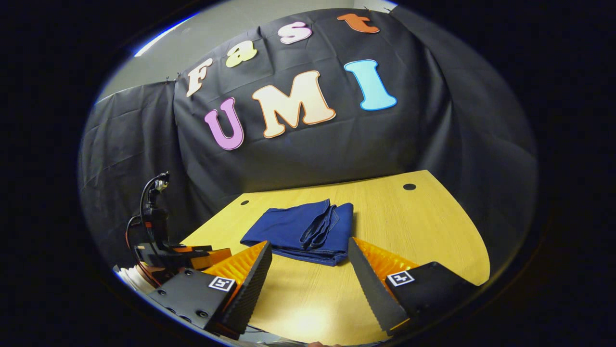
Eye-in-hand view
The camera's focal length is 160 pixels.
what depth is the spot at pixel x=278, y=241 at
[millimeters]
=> 399 mm
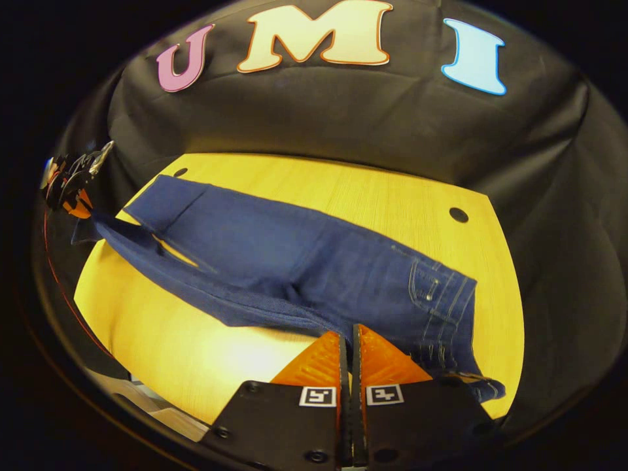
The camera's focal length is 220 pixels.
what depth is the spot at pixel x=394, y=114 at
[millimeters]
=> 391 mm
